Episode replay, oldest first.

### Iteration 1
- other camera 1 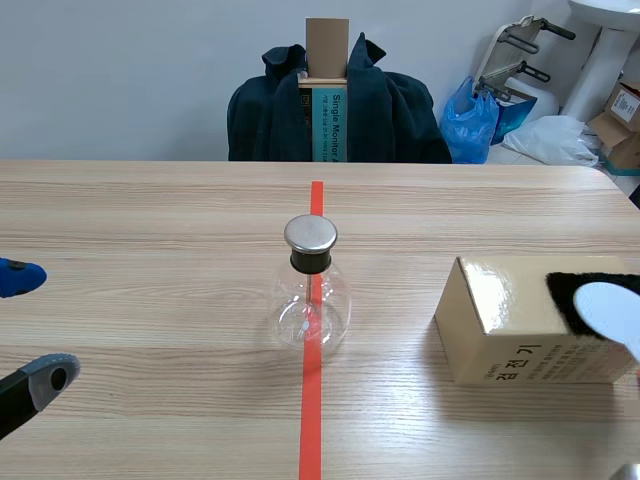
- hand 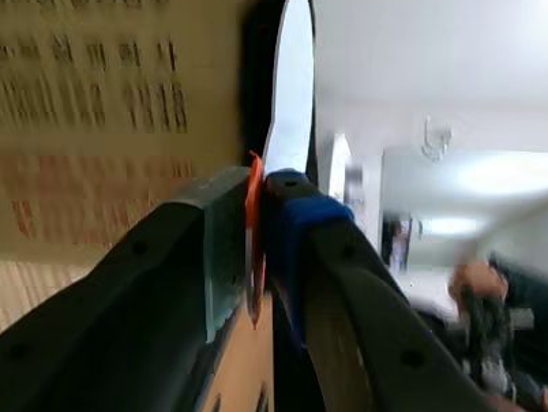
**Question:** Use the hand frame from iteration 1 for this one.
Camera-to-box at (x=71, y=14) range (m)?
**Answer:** 0.15 m

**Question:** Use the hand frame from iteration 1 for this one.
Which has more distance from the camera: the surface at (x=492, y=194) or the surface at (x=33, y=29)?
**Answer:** the surface at (x=492, y=194)


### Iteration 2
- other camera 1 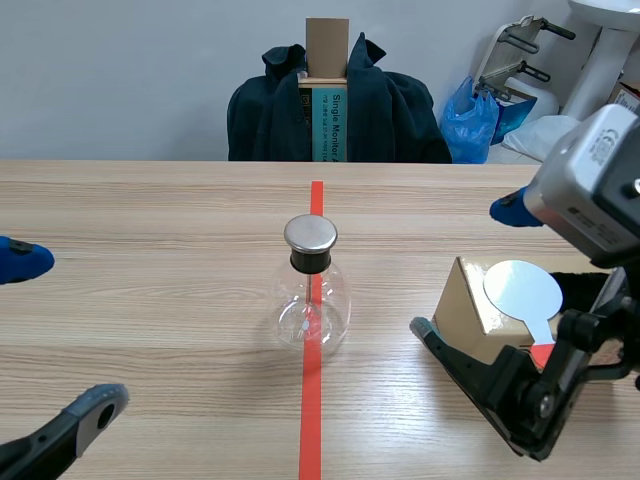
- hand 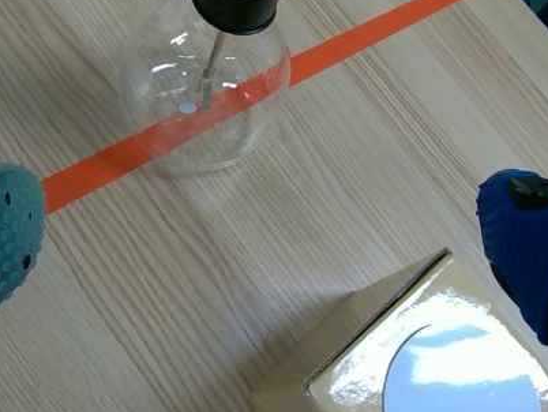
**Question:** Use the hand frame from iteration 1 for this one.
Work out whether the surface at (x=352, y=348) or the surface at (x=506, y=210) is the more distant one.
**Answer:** the surface at (x=506, y=210)

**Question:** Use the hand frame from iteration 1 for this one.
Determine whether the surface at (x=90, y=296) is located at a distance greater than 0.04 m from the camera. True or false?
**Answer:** true

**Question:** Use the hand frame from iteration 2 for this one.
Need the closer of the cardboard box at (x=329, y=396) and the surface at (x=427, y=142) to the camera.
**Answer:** the cardboard box at (x=329, y=396)

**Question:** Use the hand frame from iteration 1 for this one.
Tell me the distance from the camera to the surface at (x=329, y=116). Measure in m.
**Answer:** 2.58 m

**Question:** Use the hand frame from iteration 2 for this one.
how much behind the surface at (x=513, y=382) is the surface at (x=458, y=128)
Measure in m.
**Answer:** 0.18 m

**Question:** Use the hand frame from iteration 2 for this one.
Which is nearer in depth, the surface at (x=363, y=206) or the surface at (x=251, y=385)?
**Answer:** the surface at (x=251, y=385)

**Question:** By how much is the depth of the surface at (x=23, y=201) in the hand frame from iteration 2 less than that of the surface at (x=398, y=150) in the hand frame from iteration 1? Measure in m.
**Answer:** 2.39 m

